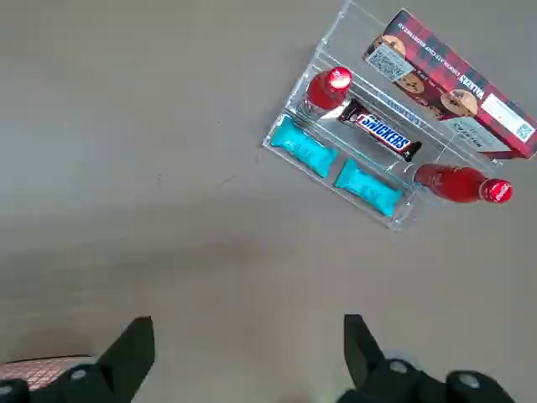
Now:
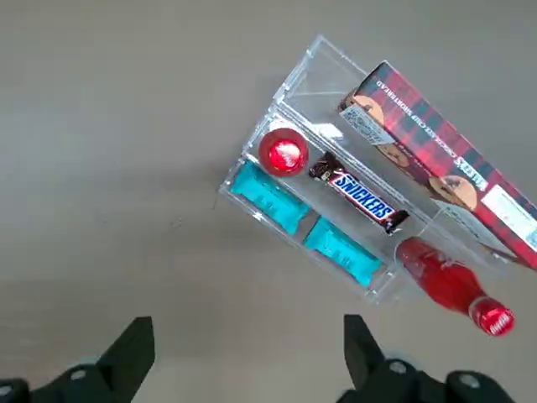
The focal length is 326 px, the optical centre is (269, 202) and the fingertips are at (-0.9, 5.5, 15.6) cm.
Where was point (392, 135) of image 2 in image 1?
[411, 64]
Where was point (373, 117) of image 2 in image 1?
[397, 51]
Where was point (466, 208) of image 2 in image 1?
[470, 115]
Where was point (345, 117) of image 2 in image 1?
[370, 62]
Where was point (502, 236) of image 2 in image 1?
[498, 132]
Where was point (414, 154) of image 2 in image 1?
[428, 76]
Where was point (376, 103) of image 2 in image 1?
[399, 40]
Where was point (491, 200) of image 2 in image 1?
[488, 105]
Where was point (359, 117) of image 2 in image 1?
[384, 56]
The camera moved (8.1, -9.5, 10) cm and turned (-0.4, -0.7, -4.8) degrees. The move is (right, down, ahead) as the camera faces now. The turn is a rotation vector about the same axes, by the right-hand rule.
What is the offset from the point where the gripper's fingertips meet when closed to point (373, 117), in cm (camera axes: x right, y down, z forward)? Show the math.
Same point in image 1: (397, 51)
Lens distortion: small
Corrected for the turn = (397, 51) rotated by (0.4, 0.7, 4.8) degrees = (414, 59)
Disparity in y = 59 − 117 = -58 px
Pixels from centre = 59 − 202 = -143 px
Depth = (focal length × move down − pixels from centre × move ahead) ÷ disparity = (326 × (-9.5) − (-143) × 10) ÷ (-58) = (-3097 − (-1430)) ÷ (-58) = -1667 ÷ (-58) = 28.7 cm
Right of the camera = (x − centre x) × depth ÷ focal length = (373 − 269) × 28.7 ÷ 326 = 9.2 cm
Down from the camera = (y − centre y) × depth ÷ focal length = (117 − 202) × 28.7 ÷ 326 = -7.5 cm
From the fingertips = (right, down, depth) − fingertips = (9.2, -7.5, 28.7) − (-0.9, 5.5, 15.6) = (10.1, -13.0, 13.1) cm
Between the fingers? no
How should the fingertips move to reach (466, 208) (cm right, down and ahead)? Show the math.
Same point in image 1: (470, 115)
Lens distortion: small
Corrected for the turn = (470, 115) rotated by (0.4, 0.7, 4.8) degrees = (483, 129)
Disparity in y = 129 − 208 = -79 px
Pixels from centre = 129 − 202 = -73 px
Depth = (focal length × move down − pixels from centre × move ahead) ÷ disparity = (326 × (-9.5) − (-73) × 10) ÷ (-79) = (-3097 − (-730)) ÷ (-79) = -2367 ÷ (-79) = 30.0 cm
Right of the camera ≈ 18.3 cm
Down from the camera ≈ 0.5 cm
From the fingertips = (right, down, depth) − fingertips = (18.3, 0.5, 30.0) − (-0.9, 5.5, 15.6) = (19.2, -5.0, 14.4) cm
Between the fingers? no
